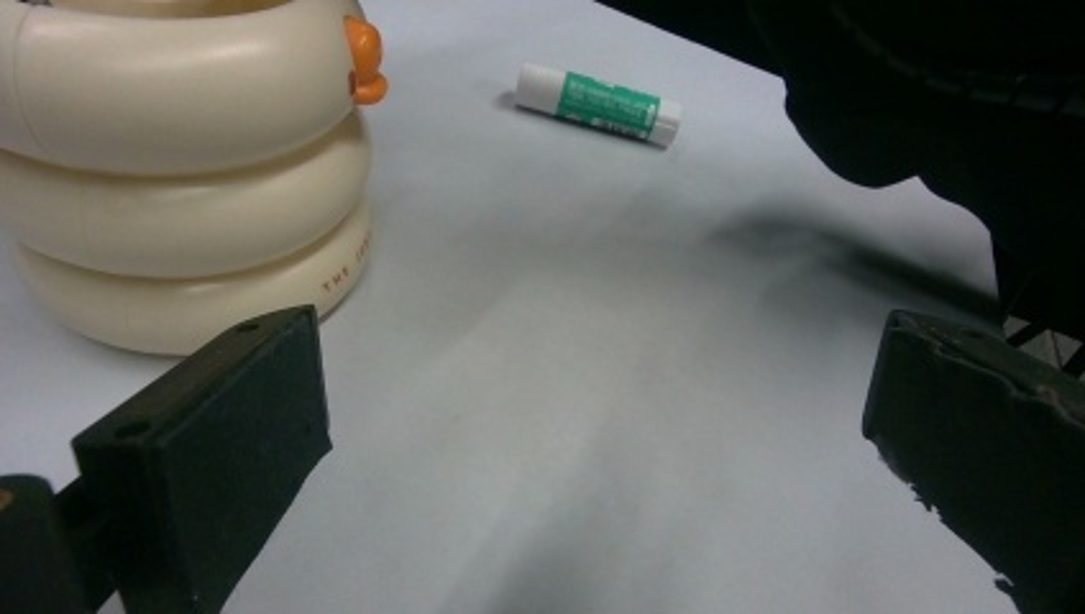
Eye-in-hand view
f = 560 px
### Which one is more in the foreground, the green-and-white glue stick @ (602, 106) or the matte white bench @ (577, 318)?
the matte white bench

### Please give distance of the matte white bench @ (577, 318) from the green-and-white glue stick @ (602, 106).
They're about 6.2in apart.

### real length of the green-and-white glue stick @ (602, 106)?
Estimated 3.8in.

